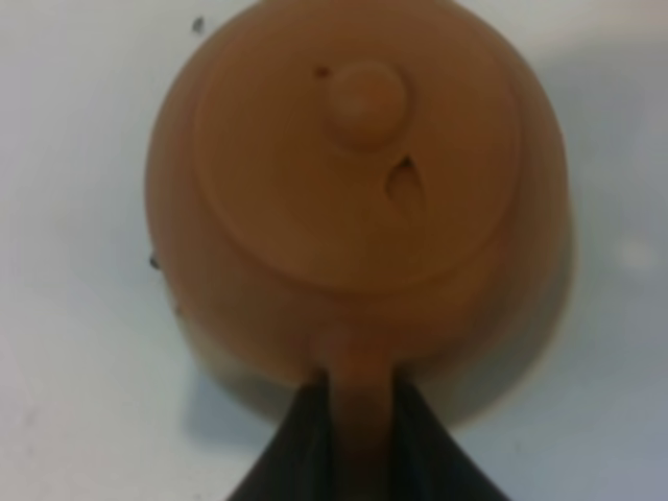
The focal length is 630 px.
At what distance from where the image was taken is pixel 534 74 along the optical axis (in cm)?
18.0

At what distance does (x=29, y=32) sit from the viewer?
0.192m

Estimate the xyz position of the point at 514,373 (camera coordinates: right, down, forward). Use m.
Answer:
(0.047, 0.032, 0.170)

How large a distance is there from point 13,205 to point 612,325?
0.170 meters

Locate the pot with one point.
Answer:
(355,177)

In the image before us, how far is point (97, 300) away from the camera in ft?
0.585

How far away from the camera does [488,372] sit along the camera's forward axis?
0.169 meters

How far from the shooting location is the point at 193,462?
0.170 metres

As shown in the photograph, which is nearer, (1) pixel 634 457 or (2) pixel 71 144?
(1) pixel 634 457

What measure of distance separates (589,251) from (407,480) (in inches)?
4.23

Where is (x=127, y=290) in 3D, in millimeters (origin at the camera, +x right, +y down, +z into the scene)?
(-58, 11, 178)

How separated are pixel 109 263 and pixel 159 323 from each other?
22 millimetres

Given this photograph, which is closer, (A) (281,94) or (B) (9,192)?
(A) (281,94)

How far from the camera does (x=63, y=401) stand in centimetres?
17.4

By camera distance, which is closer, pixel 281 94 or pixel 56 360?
pixel 281 94

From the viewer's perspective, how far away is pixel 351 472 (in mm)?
102

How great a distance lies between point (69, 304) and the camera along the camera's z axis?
0.179 meters

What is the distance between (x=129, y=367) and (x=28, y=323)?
32 millimetres
